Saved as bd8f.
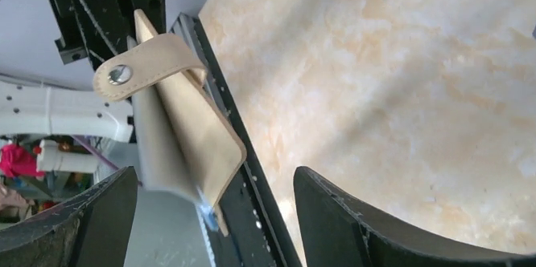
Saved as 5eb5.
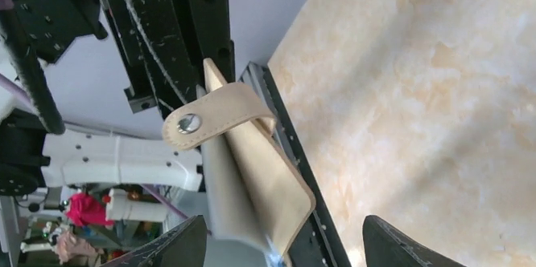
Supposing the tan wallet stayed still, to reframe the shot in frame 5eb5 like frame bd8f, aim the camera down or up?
down
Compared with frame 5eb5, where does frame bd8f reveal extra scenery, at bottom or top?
bottom
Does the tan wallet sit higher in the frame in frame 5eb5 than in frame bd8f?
no
